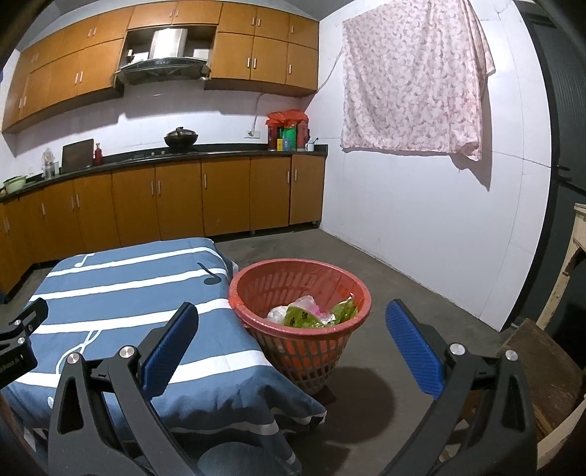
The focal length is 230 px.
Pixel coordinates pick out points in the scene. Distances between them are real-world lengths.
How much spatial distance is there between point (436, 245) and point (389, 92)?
1.103 metres

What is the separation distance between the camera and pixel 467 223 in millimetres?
993

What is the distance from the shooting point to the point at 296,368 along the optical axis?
0.374 meters

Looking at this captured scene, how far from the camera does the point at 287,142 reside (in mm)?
2072

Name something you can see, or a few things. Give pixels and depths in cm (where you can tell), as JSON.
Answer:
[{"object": "clear plastic bag", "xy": [305, 302]}, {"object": "red plastic basket", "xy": [331, 335], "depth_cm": 31.8}, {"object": "hanging floral sheet", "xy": [410, 84], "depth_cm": 107.8}]

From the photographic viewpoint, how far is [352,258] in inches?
67.37

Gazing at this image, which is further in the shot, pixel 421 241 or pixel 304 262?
pixel 421 241

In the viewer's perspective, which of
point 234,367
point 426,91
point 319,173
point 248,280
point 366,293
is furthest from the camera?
point 319,173

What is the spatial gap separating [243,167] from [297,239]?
787 millimetres

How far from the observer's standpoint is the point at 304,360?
360mm

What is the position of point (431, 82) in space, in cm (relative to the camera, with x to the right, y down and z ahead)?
(84.7, -95.9, 93.7)

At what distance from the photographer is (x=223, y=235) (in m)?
1.971

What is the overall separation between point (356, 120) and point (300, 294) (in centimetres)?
159.4

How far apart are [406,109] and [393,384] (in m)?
1.542

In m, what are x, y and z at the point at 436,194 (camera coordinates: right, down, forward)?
(0.866, -0.269, 1.153)

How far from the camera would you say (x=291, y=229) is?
7.484ft

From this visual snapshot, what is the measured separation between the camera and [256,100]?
2.096 meters
